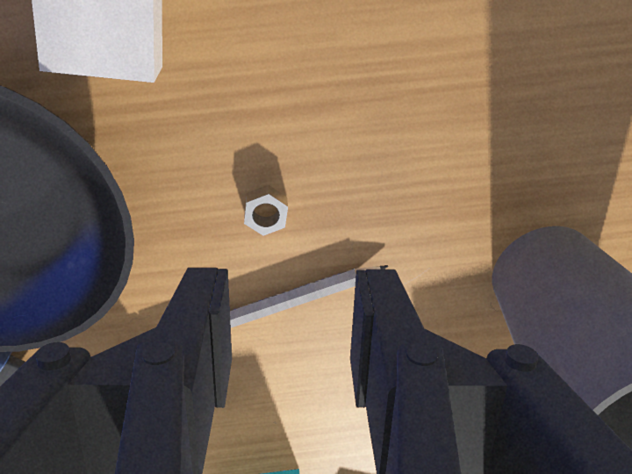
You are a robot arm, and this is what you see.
Question: Estimate the distance from the camera to the block at (100, 38). In meters, please.
Answer: 0.178 m

Question: Report the depth value at the pencil at (296, 297). In meters, please.
Answer: 0.249 m

Question: Assess if the nut at (266, 222) is at a larger distance from the camera than the cup at (572, 316).
Answer: Yes

Question: how far away is pixel (536, 153) from the camera in this shot
In meters, please.
Answer: 0.231 m

Question: Is pixel (240, 202) or pixel (37, 116) the nearer one?
Answer: Pixel (37, 116)

Question: Depth to pixel (226, 3), please. In meters, please.
Answer: 0.193 m

Question: quick q: pixel (276, 149) under 0.09 m from the cam?
Answer: No

